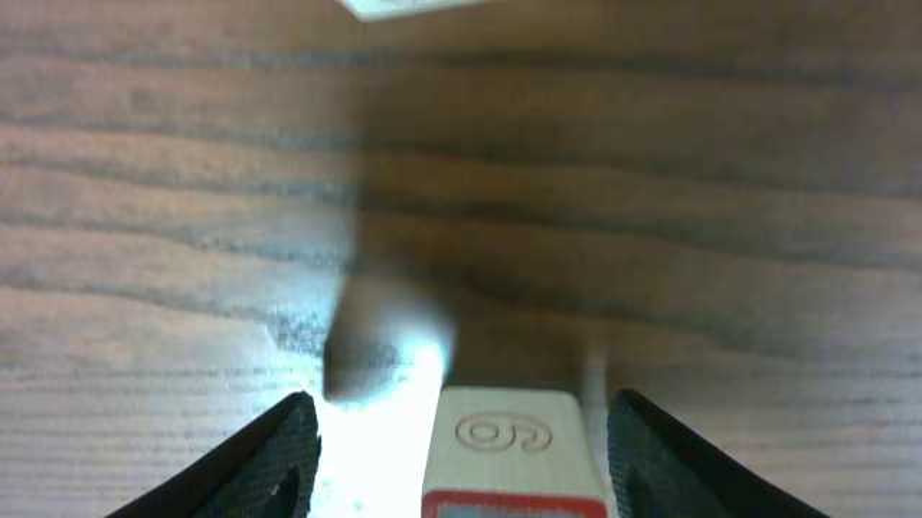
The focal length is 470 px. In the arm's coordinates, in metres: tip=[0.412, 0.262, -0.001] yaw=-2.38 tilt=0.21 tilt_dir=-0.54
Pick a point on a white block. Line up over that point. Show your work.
White block: pixel (510, 466)
Where the gripper would land: (455, 428)
Gap right in the image ~ 0.011 m
Gap up in the image ~ 0.004 m
Image right, in the arm's axes = (cos(yaw), sin(yaw)) = (cos(-2.38), sin(-2.38)) = (-0.724, -0.690)
Image up, in the arm's axes = (-sin(yaw), cos(yaw)) = (0.690, -0.724)
Move = gap right * image right + gap up * image up = 0.011 * (-0.724, -0.690) + 0.004 * (0.690, -0.724) = (-0.005, -0.010) m
New position = tip + move = (0.412, 0.262) + (-0.005, -0.010) = (0.407, 0.252) m
Distance to move = sqrt((-0.005)**2 + (-0.010)**2) = 0.011 m
Lined up to begin with (within 0.02 m)? 0.011 < 0.02, so yes
